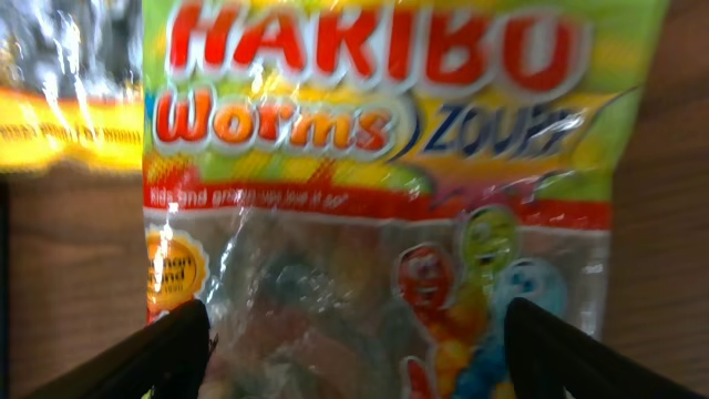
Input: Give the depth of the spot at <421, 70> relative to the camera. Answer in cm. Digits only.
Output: 9.1
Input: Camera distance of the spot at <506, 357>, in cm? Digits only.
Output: 9.3
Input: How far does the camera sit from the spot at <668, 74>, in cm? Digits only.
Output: 11.1
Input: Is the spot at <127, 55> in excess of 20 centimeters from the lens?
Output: no
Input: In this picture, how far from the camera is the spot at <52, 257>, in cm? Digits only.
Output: 13.2
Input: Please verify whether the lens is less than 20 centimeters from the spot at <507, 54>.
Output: yes
